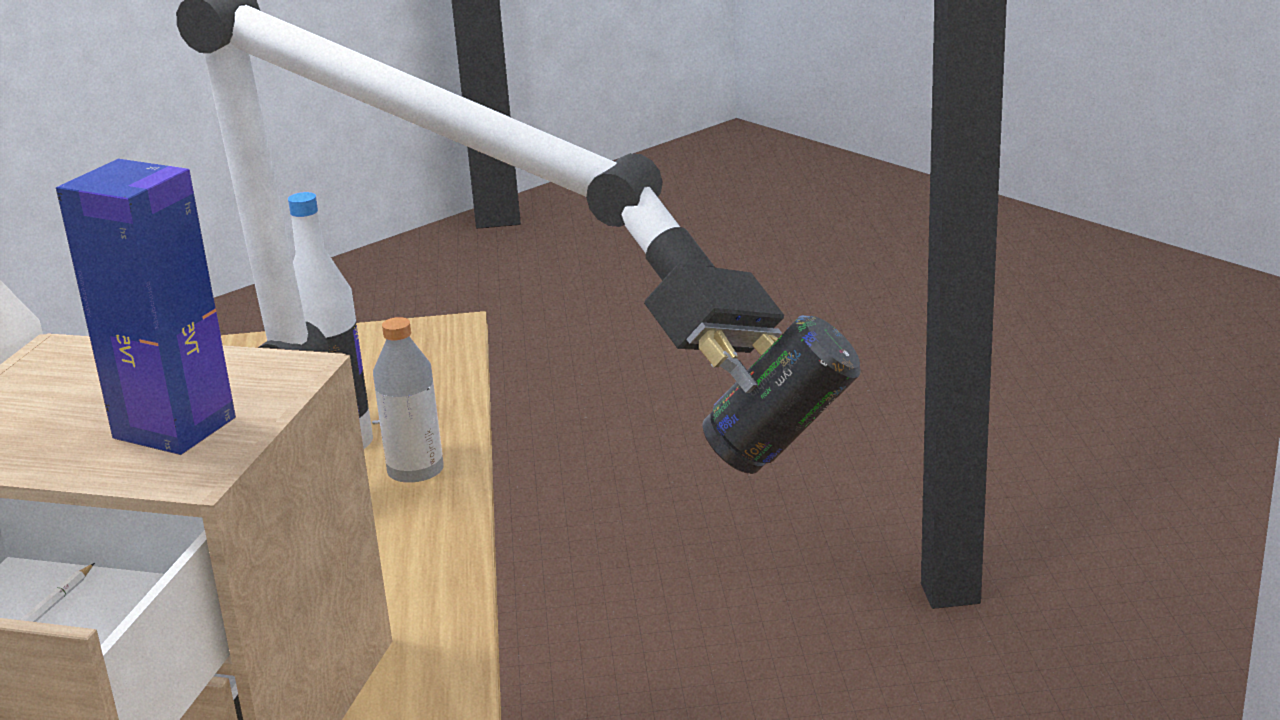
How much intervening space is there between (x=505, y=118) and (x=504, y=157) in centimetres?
3.6

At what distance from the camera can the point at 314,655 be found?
140.0cm

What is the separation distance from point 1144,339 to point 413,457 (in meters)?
2.613

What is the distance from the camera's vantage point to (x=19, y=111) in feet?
13.148

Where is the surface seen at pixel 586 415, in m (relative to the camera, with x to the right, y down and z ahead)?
(-0.122, 0.127, 3.792)

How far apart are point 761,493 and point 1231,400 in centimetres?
110.4

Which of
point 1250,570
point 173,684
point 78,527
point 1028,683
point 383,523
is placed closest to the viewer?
point 173,684

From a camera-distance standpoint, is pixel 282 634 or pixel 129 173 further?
pixel 282 634

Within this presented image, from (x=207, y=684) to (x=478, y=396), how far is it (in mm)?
759

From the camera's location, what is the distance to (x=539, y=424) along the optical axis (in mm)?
3766

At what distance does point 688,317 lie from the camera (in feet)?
4.777

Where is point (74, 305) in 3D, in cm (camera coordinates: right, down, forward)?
(-144.9, -14.0, 425.6)

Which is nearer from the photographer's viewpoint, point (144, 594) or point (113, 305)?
point (113, 305)

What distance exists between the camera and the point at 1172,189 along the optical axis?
4.411 m

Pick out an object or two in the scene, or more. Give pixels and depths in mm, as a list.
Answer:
- box (148, 303): 1230 mm
- pencil (57, 595): 1364 mm

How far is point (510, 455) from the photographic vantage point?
364.6cm

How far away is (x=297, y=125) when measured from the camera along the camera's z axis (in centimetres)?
452.5

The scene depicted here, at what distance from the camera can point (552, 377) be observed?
3973mm
